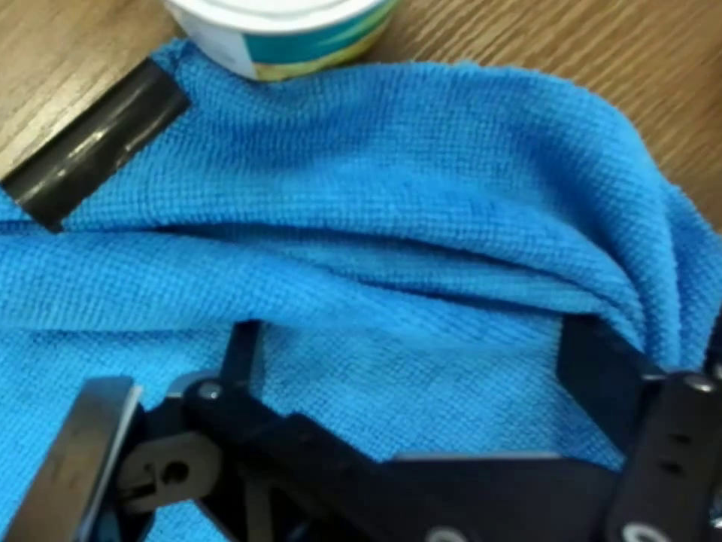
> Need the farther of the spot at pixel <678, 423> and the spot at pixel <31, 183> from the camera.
The spot at pixel <31, 183>
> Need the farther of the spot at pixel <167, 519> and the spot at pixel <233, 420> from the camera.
The spot at pixel <167, 519>
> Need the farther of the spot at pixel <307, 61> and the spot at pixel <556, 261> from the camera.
The spot at pixel <556, 261>
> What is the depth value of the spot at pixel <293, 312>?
0.136 meters
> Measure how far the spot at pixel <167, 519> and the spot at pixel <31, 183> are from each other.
0.097 meters
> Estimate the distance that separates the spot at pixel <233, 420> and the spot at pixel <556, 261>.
0.086 meters
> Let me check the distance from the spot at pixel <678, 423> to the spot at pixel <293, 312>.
0.082 meters
